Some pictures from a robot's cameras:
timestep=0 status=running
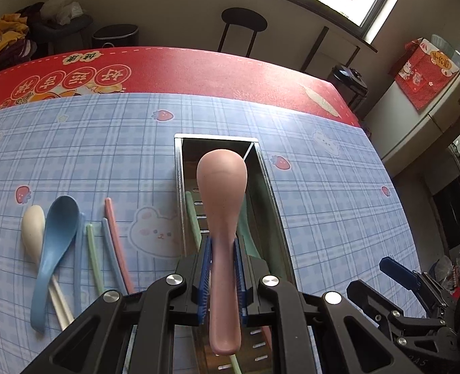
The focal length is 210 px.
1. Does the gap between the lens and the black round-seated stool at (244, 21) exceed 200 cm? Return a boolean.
False
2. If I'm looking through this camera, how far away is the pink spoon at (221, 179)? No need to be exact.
13 cm
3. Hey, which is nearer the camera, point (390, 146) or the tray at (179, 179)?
The tray at (179, 179)
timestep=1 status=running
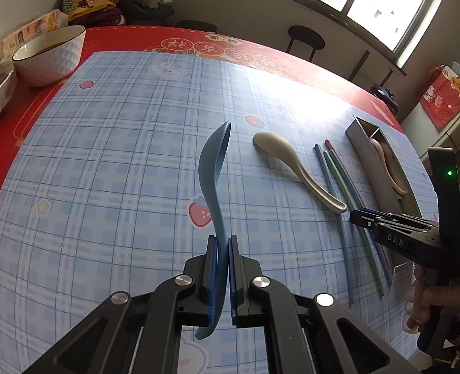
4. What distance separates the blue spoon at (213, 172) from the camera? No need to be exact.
12 cm
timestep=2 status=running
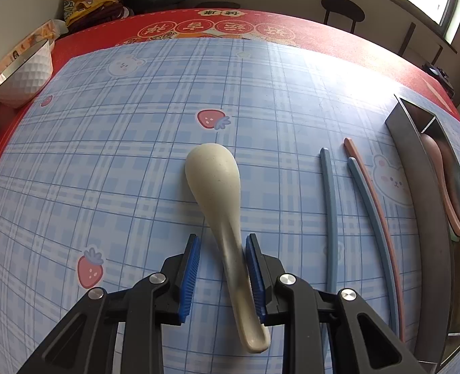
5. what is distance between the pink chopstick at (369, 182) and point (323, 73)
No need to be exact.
17 cm
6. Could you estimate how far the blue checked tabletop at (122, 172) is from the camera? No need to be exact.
15 cm
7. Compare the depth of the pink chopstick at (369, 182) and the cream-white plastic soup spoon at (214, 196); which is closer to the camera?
The cream-white plastic soup spoon
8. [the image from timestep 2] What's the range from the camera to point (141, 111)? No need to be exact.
18 cm
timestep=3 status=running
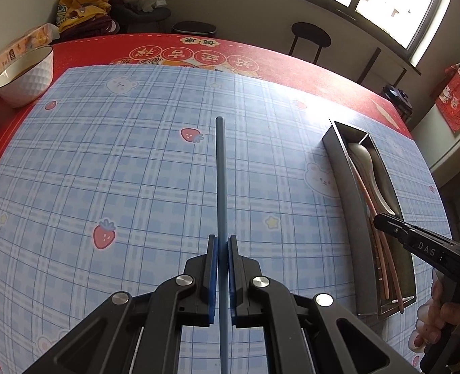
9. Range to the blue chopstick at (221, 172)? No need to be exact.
14 cm
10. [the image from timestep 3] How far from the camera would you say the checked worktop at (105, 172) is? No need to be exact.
20 cm
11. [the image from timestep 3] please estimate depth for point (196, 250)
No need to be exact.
18 cm
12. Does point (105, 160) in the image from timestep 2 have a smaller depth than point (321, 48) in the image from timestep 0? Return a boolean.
True
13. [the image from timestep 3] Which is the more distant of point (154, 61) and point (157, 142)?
Point (154, 61)
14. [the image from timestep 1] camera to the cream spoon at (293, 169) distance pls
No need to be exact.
24 cm
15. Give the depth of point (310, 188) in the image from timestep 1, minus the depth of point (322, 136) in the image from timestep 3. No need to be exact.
-7 cm
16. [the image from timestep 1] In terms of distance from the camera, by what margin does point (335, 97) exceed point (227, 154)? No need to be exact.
21 cm
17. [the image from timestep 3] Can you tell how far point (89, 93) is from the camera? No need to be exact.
26 cm
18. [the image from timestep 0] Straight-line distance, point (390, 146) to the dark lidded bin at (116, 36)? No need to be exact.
193 cm
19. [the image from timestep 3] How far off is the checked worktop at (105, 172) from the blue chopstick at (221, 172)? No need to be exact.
15 cm
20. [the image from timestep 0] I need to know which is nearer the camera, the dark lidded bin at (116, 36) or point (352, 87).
The dark lidded bin at (116, 36)
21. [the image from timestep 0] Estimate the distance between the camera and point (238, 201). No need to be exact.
13 cm
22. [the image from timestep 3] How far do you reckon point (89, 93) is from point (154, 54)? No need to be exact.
17 cm
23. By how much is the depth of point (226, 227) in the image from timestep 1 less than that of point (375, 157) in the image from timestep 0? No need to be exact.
21 cm
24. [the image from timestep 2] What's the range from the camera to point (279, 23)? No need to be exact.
31 cm
